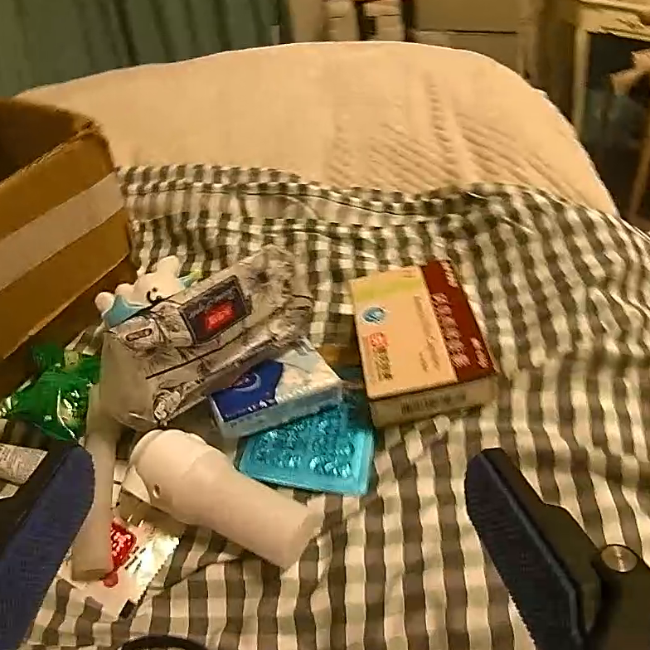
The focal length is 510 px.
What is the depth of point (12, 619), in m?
0.07
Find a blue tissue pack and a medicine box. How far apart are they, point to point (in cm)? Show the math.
Blue tissue pack: at (274, 395), depth ≈ 28.1 cm
Medicine box: at (419, 341), depth ≈ 28.8 cm
Gap in the image plane ≈ 8.9 cm
Depth gap = 28.8 − 28.1 = 0.7 cm
Distance = √(gap in the image plane² + depth gap²) = √(8.9² + 0.7²) = 8.9 cm
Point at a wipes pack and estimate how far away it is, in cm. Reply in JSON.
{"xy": [200, 332], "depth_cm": 27.0}
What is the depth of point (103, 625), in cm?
20.7
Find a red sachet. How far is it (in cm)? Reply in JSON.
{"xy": [125, 548], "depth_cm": 24.1}
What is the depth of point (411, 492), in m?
0.25
